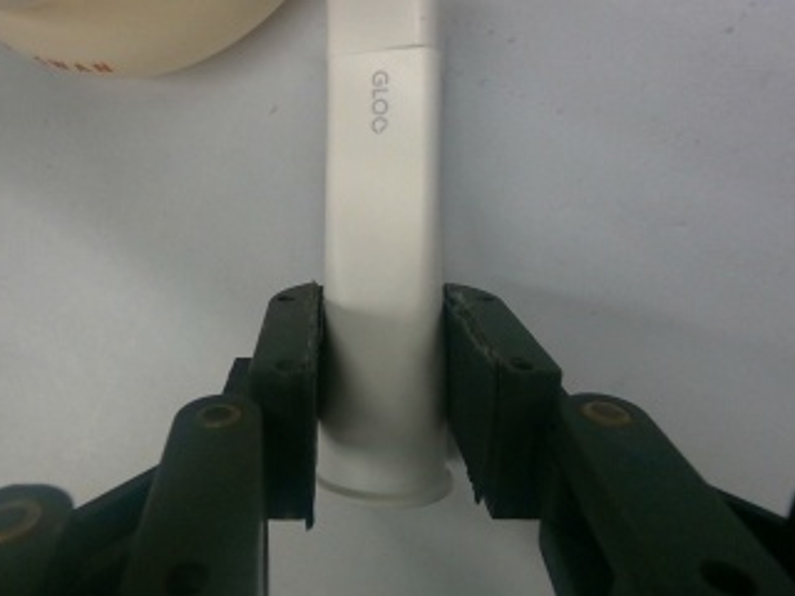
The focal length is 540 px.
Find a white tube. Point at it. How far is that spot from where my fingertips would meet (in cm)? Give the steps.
Where the fingertips would meet: pixel (376, 338), depth ≈ 11.2 cm
White tube: pixel (381, 465), depth ≈ 8.6 cm
Forward = object depth - fingertip depth = 8.6 - 11.2 = -2.6 cm
Right of the fingertips ≈ -0.1 cm
Down from the fingertips ≈ 1.8 cm
Total distance = √(forward² + right² + down²) = √((-2.6)² + (-0.1)² + 1.8²) = 3.2 cm
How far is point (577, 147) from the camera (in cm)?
10.1
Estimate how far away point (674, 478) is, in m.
0.057
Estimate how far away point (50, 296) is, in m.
0.139
